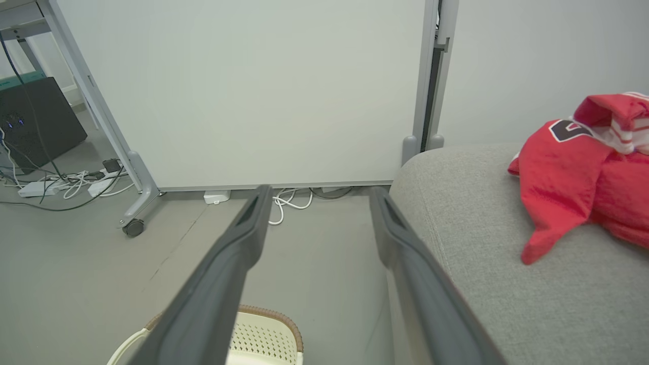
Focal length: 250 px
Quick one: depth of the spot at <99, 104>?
78.1 centimeters
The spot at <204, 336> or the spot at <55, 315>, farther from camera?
the spot at <55, 315>
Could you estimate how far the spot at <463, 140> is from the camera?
73.6 centimeters
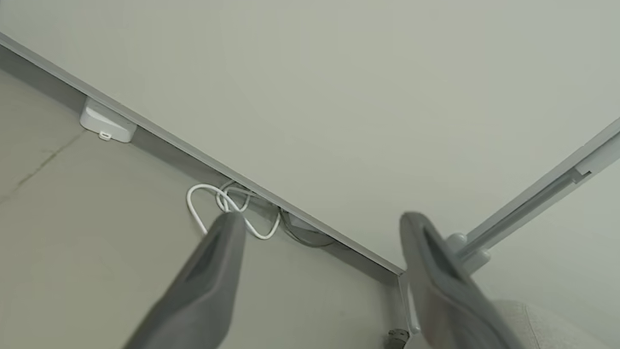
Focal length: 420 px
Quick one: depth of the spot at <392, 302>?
97.6 centimeters
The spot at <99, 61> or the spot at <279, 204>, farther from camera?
the spot at <279, 204>
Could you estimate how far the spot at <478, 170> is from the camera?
78.6 centimeters
